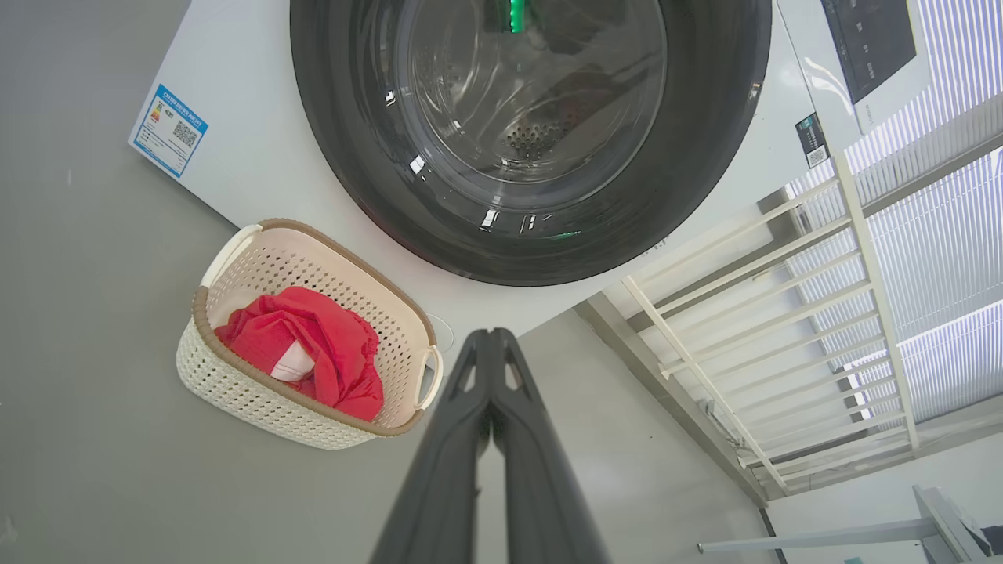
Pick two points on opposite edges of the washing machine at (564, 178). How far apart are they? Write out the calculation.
Physical size: about 84.4 cm
Opposite edges: (175, 178), (792, 178)
Size in pixels = 792 - 175 = 617 px
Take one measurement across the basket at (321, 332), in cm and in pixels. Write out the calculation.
Physical size: about 25.8 cm
Opposite edges: (264, 428), (363, 262)
Size in pixels = sqrt((363 - 264)^2 + (428 - 262)^2) = 193 px
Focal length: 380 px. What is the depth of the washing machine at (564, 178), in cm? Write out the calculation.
Depth = focal length * physical size / size in pixels = 380 * 84.4 / 617 = 52.0 cm
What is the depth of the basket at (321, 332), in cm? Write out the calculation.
Depth = focal length * physical size / size in pixels = 380 * 25.8 / 193 = 50.8 cm
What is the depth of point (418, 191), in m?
0.49
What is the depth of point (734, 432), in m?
2.38
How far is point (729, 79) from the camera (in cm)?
38.1
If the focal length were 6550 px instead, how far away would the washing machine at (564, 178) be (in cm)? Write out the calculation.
Depth = focal length * physical size / size in pixels = 6550 * 84.4 / 617 = 896.0 cm
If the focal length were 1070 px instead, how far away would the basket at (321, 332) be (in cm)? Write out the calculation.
Depth = focal length * physical size / size in pixels = 1070 * 25.8 / 193 = 143.0 cm
